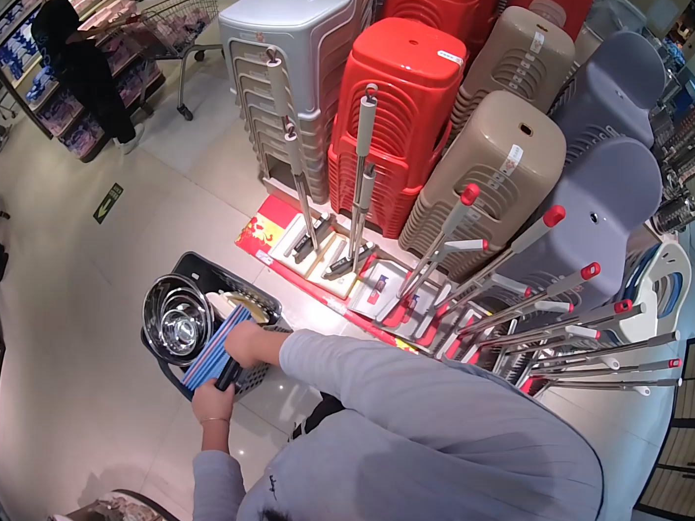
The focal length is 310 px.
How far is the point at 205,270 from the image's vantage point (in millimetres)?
1116

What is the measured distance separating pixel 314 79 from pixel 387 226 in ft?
2.255

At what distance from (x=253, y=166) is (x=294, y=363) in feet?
4.778

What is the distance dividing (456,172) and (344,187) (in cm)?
48.8

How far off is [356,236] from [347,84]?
1.555 ft

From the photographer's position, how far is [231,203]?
1562mm

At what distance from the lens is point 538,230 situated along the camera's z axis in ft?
1.455

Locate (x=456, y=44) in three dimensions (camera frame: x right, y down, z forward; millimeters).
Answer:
(283, -586, 630)

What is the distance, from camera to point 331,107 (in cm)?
92.9

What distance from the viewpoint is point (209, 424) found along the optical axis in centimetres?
45.2

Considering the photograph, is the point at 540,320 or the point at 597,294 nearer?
the point at 597,294

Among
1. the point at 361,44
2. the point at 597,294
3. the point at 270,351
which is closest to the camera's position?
the point at 270,351

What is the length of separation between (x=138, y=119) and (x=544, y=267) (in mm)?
2603

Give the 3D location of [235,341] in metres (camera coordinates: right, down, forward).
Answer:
(-0.202, 0.143, 0.505)

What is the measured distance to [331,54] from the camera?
70.6cm

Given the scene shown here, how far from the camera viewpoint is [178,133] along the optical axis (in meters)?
1.683

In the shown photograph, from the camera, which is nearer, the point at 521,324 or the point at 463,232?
the point at 463,232

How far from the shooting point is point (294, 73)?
69.0 cm

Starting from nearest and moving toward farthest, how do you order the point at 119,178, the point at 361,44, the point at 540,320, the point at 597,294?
the point at 361,44
the point at 597,294
the point at 540,320
the point at 119,178

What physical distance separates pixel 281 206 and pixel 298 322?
60.9cm

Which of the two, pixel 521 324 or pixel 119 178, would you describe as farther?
pixel 119 178

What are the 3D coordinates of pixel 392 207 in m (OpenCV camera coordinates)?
(0.164, -0.194, 1.101)

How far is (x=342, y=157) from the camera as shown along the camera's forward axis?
978 mm
